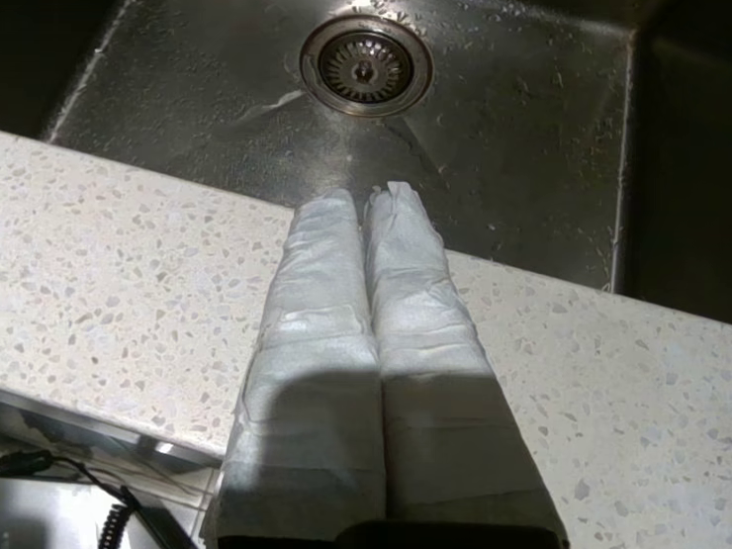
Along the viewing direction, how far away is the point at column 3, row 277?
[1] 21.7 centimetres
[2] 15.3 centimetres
[1] 21.7 centimetres
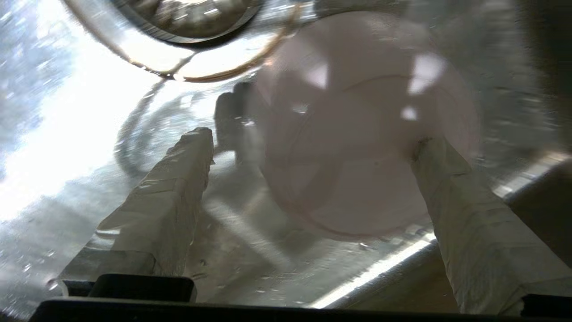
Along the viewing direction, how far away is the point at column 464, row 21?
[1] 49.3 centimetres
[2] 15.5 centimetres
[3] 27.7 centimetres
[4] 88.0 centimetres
[2] 15.5 centimetres
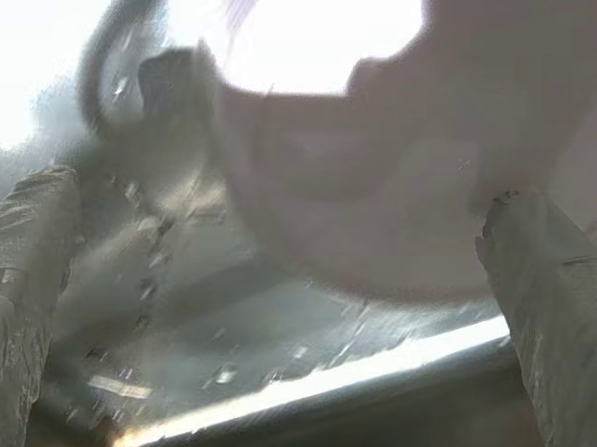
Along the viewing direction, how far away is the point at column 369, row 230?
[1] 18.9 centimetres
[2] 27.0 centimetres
[1] 18.9 centimetres
